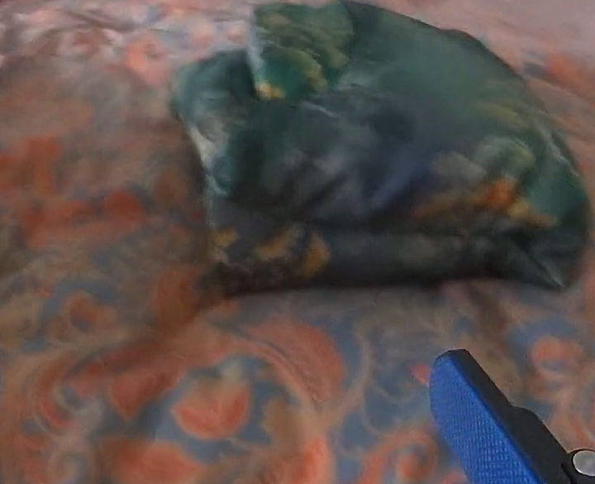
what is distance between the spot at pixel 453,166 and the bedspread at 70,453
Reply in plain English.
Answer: The spot at pixel 453,166 and the bedspread at 70,453 sit about 24.7 cm from each other.
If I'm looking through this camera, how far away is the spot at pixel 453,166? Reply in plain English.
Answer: The spot at pixel 453,166 sits 27.6 cm from the camera.
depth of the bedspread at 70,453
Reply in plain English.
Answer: The bedspread at 70,453 appears at a camera distance of 20.7 cm.
